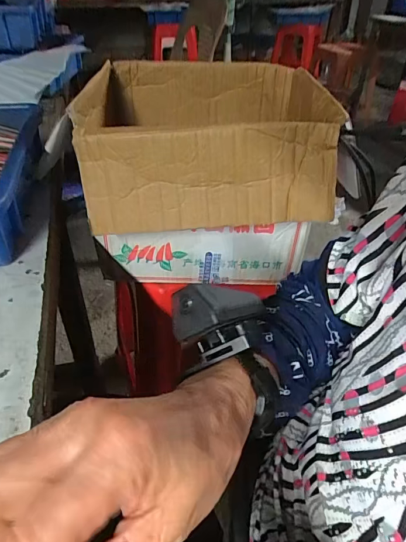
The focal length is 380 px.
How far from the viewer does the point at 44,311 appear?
1.066 ft

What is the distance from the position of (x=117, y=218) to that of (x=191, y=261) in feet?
0.44

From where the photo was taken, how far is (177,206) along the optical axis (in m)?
0.43

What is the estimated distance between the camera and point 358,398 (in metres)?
0.21

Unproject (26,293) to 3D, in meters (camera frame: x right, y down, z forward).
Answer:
(-0.154, 0.020, 0.335)

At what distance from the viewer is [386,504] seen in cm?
18.4

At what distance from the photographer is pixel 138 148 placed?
402mm

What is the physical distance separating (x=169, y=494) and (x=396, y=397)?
0.396ft

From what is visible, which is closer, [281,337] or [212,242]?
[281,337]

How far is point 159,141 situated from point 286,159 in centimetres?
13.7

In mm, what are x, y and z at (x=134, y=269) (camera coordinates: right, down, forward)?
(-98, -2, 544)

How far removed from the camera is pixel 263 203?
43.2 centimetres

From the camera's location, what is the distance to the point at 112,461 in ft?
0.43

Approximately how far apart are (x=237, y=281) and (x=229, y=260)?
0.138ft

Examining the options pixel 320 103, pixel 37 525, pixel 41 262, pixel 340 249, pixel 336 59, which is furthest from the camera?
pixel 336 59

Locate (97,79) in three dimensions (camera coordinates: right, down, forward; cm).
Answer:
(-14.7, -26.6, 53.3)

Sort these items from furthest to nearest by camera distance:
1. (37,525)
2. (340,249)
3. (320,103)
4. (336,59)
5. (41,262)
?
1. (336,59)
2. (320,103)
3. (41,262)
4. (340,249)
5. (37,525)

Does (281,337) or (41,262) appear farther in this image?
(41,262)

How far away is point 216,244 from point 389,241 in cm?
28.9

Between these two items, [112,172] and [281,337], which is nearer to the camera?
[281,337]

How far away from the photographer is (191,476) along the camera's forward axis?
0.15m

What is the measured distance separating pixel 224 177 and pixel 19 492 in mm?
351

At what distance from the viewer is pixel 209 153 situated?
0.41 meters
